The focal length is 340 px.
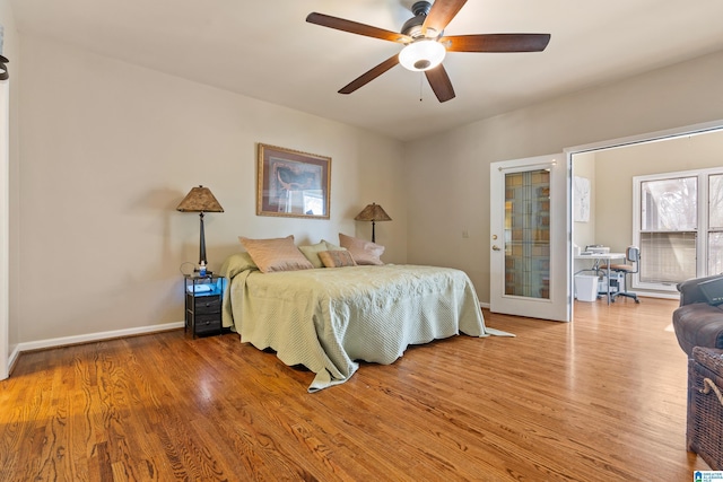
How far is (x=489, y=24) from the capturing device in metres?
2.60

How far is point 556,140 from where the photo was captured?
13.3ft

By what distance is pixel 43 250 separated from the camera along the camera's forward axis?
2.85 metres

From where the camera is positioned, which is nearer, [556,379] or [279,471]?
[279,471]

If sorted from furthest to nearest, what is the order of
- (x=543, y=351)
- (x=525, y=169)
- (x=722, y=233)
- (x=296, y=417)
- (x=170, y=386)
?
(x=722, y=233) → (x=525, y=169) → (x=543, y=351) → (x=170, y=386) → (x=296, y=417)

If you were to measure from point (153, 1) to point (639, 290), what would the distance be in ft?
25.0

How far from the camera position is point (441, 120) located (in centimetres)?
473

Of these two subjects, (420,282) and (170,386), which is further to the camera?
(420,282)

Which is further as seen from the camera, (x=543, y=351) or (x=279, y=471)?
(x=543, y=351)

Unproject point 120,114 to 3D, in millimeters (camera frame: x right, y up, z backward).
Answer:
(-2271, 1191, -3201)

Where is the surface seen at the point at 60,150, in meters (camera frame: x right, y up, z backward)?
(-2.58, 0.78, -2.92)

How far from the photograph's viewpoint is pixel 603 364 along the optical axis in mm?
2586

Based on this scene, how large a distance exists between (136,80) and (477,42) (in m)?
3.12

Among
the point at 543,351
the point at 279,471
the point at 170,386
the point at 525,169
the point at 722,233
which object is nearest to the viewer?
the point at 279,471

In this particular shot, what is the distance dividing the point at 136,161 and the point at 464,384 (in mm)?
3473

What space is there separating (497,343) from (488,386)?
1.03 meters

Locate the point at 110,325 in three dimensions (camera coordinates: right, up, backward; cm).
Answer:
(-234, -79, -316)

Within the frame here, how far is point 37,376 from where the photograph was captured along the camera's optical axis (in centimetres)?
231

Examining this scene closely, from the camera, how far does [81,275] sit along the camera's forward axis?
302 centimetres

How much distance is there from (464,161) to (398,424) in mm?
4050

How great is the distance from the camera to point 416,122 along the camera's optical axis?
4828 mm

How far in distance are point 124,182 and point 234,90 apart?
60.0 inches

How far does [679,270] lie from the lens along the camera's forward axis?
221 inches
